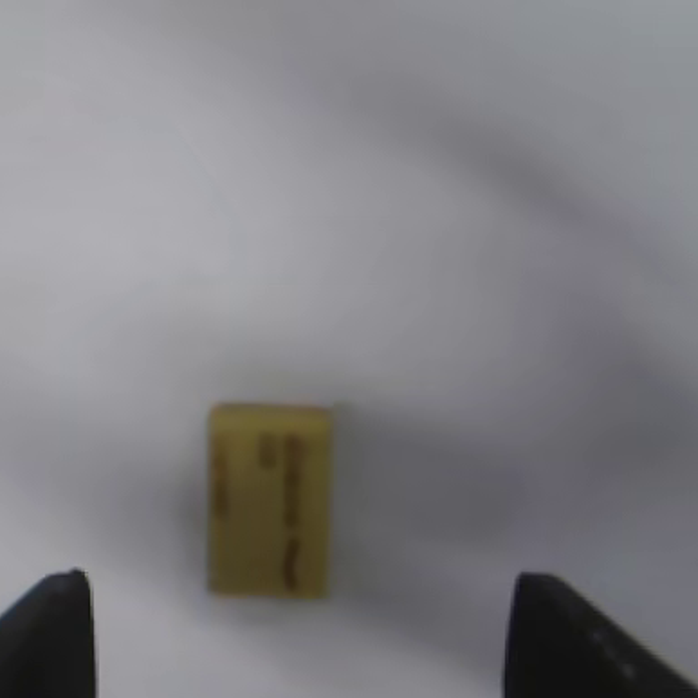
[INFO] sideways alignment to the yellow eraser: 0.3 centimetres left.
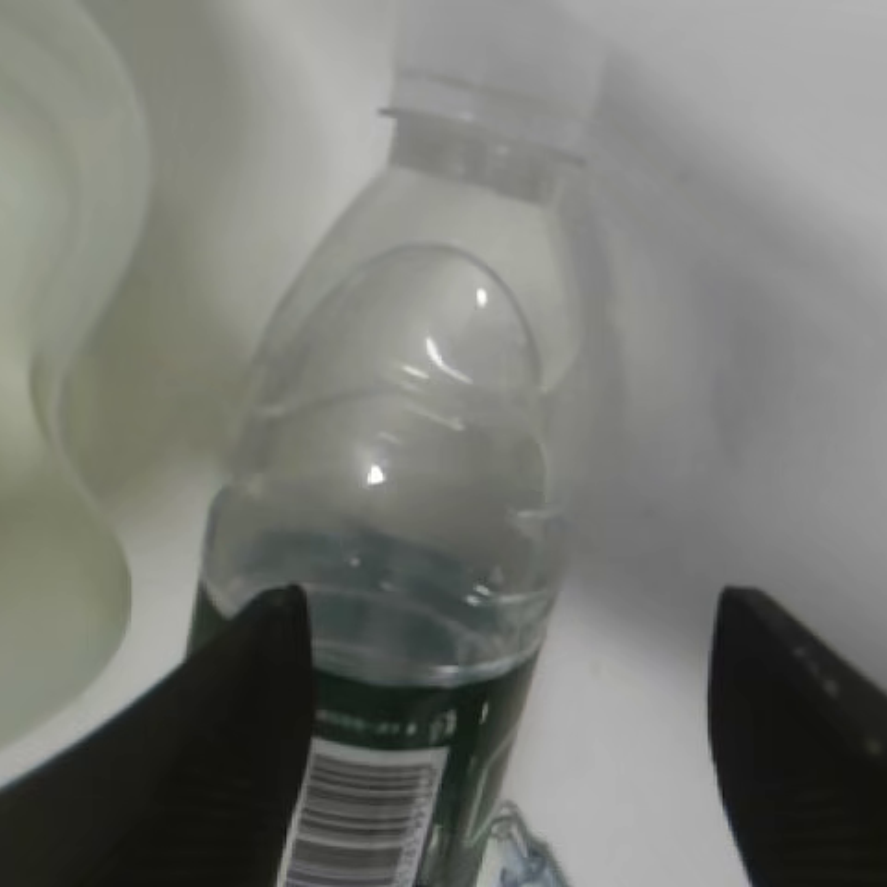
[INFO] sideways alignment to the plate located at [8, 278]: 9.4 centimetres left.
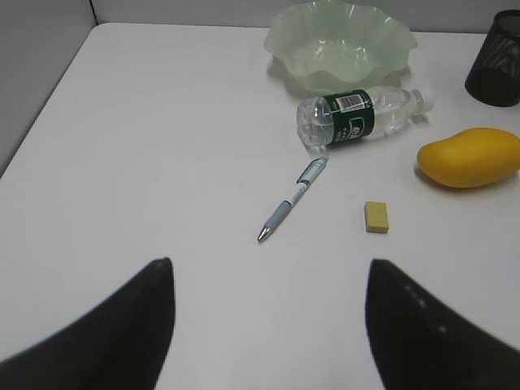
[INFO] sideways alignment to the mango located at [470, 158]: 21.8 centimetres right.
